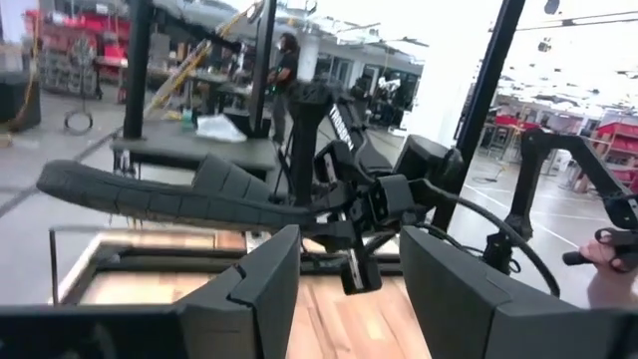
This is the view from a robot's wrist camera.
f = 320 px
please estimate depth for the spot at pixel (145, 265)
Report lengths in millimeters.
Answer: Around 633mm.
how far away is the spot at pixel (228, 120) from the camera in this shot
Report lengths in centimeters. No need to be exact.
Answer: Around 117cm.
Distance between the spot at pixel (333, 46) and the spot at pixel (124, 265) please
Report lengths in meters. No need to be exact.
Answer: Around 4.36m.
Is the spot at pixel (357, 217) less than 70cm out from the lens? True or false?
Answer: True.
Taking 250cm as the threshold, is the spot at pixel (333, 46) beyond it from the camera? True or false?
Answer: True.
